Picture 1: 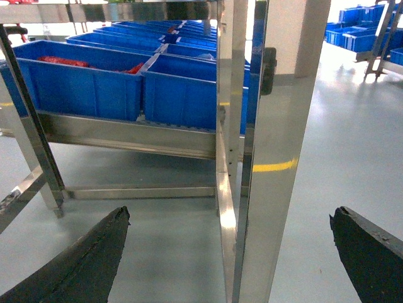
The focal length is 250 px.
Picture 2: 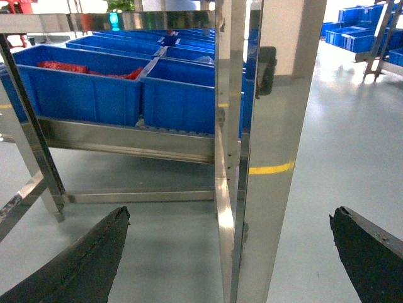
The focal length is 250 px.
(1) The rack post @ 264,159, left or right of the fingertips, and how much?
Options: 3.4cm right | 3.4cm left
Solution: 3.4cm right
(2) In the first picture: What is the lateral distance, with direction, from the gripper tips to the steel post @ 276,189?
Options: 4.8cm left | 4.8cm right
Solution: 4.8cm right
